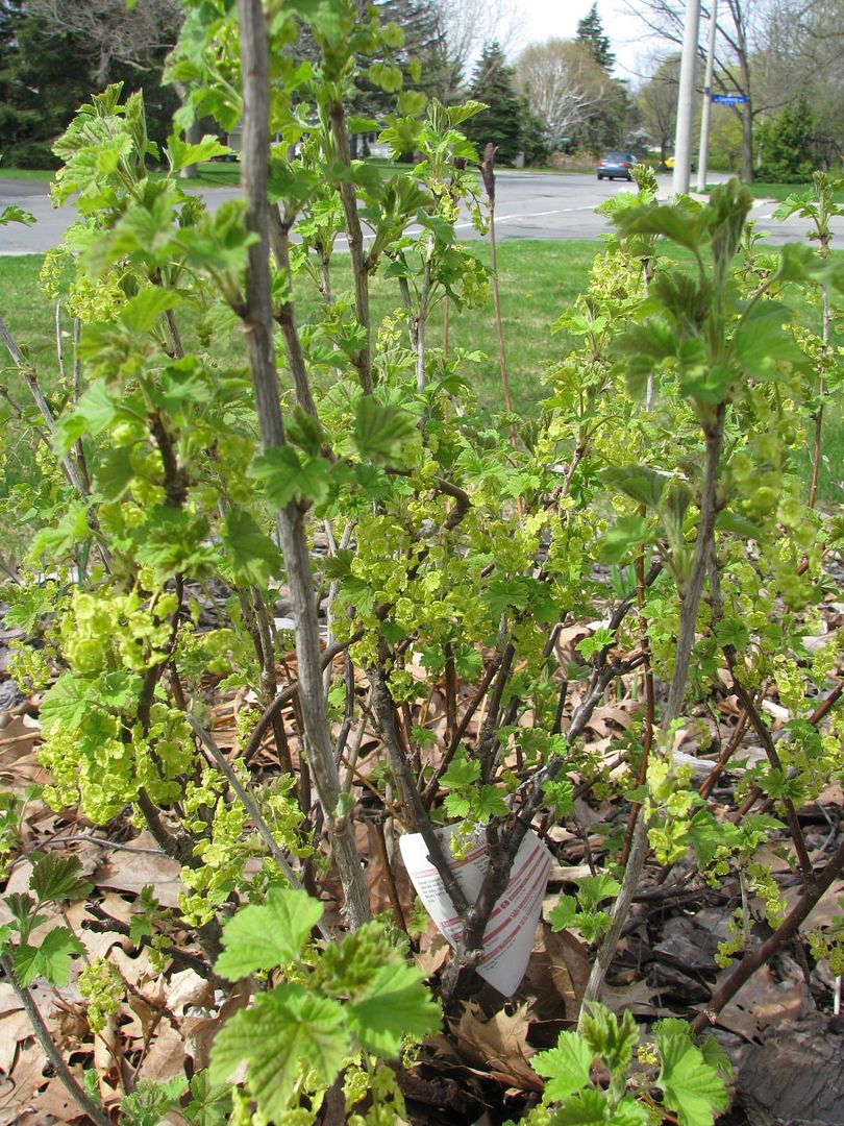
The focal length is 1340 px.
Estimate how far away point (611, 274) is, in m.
0.91
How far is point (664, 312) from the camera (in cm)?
64.4
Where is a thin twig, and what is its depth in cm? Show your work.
Location: (251, 810)
Endpoints: (191, 715), (332, 940)
Span in the image = sqrt((332 - 191)**2 + (940 - 715)**2) = 266 px
Actual span ~ 14.7 cm
Depth = focal length * actual span / span in the image = 1340 * 14.7 / 266 = 74.1 cm
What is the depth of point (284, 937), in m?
0.61
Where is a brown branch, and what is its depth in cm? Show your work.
Location: (674, 692)
Endpoints: (593, 999), (723, 409)
Span in the image = sqrt((723 - 593)**2 + (999 - 409)**2) = 604 px
Actual span ~ 30.8 cm
Depth = focal length * actual span / span in the image = 1340 * 30.8 / 604 = 68.3 cm
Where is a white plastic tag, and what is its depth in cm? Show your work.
Location: (505, 909)
Endpoints: (420, 834), (530, 949)
Span in the image = sqrt((530 - 420)**2 + (949 - 834)**2) = 159 px
Actual span ~ 11.0 cm
Depth = focal length * actual span / span in the image = 1340 * 11.0 / 159 = 92.7 cm
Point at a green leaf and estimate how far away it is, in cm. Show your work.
Location: (281, 1044)
Endpoints: (212, 1078), (345, 1014)
Span in the image = sqrt((345 - 212)**2 + (1078 - 1014)**2) = 148 px
Actual span ~ 6.5 cm
Depth = focal length * actual span / span in the image = 1340 * 6.5 / 148 = 58.9 cm
